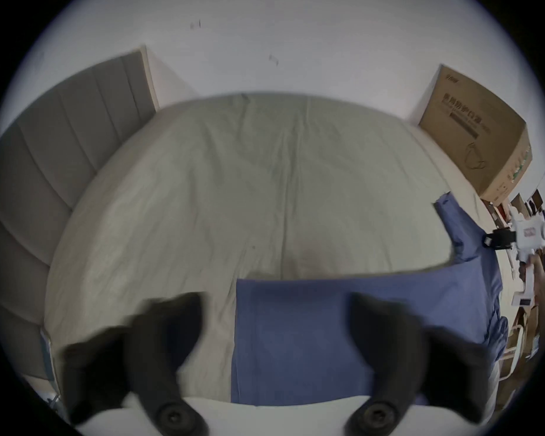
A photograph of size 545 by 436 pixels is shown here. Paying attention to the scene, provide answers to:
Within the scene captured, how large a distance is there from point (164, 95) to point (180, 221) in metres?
0.82

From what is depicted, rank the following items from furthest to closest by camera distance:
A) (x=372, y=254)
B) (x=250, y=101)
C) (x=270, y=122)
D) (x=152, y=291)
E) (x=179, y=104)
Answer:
(x=179, y=104), (x=250, y=101), (x=270, y=122), (x=372, y=254), (x=152, y=291)

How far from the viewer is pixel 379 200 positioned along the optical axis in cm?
25.7

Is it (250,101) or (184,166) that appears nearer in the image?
(184,166)

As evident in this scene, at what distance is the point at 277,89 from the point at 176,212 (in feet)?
2.40

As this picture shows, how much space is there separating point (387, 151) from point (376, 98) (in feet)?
1.82

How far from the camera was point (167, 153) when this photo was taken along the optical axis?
0.33m

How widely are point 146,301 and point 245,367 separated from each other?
0.14 meters

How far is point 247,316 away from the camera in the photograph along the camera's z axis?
0.502 ft

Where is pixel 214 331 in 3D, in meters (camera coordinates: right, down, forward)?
(-0.061, 0.117, 0.142)

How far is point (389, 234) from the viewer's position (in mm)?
217

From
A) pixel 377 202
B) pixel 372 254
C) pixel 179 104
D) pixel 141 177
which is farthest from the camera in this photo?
pixel 179 104

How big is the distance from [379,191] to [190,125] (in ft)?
1.70

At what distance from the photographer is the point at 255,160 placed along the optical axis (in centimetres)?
30.3

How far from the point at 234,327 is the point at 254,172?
0.23 meters

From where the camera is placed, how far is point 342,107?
55.6 cm

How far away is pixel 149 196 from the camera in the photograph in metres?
0.25

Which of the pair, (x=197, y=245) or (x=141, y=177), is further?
(x=141, y=177)

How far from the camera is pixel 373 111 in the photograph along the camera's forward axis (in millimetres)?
610

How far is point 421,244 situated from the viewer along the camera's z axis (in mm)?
207

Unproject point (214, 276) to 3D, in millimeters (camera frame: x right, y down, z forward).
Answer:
(-67, 67, 178)

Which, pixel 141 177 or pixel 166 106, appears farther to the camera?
pixel 166 106

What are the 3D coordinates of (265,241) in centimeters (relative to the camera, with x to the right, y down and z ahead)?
(-0.9, 2.9, 20.6)
